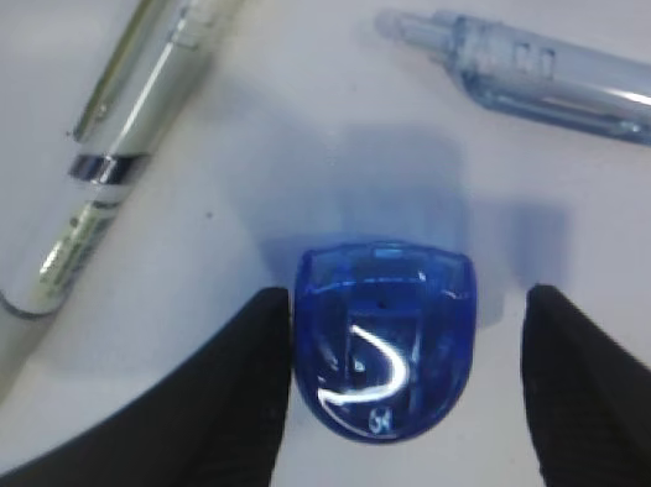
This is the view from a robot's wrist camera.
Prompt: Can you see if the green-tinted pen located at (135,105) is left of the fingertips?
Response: Yes

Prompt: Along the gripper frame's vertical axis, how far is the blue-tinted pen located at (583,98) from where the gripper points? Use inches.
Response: Up by 1.7 in

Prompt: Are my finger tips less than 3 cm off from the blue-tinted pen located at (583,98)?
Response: No

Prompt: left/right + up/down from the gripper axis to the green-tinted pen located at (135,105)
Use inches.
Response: Left by 2.0 in and up by 1.7 in

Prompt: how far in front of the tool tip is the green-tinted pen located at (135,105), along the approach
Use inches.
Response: 0.3 in

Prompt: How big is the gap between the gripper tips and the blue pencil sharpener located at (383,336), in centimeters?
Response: 0.5 cm

